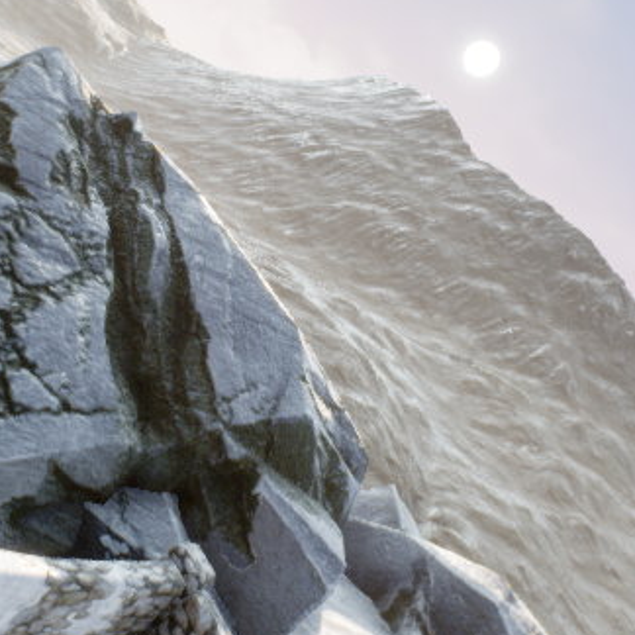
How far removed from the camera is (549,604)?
39.7 metres

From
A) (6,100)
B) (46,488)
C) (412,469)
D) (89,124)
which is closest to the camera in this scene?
(46,488)

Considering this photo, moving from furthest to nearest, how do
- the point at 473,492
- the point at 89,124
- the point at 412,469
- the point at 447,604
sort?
1. the point at 473,492
2. the point at 412,469
3. the point at 447,604
4. the point at 89,124

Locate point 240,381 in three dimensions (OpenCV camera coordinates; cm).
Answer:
(-176, 128, 1416)

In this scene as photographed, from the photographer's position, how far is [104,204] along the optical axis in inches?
568

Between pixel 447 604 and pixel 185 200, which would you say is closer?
pixel 185 200

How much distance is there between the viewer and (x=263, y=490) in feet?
42.6

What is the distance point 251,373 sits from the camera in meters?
14.5

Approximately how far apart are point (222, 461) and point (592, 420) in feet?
235

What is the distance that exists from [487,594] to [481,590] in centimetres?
16

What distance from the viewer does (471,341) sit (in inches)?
3030

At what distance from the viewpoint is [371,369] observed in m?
43.2

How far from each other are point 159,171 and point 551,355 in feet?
240

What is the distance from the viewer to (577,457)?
67.4m

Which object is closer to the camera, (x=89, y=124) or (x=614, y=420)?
(x=89, y=124)

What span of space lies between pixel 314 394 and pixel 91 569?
27.3ft

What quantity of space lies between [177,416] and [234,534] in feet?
8.09

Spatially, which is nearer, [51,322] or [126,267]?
[51,322]

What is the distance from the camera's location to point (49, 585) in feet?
26.3

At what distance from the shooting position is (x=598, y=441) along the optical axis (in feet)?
238

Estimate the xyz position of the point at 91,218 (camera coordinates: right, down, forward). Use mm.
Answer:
(-5034, -2228, 13326)

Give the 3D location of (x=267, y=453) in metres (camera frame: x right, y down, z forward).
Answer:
(-1.18, 2.86, 14.54)

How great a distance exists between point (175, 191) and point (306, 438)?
270 inches
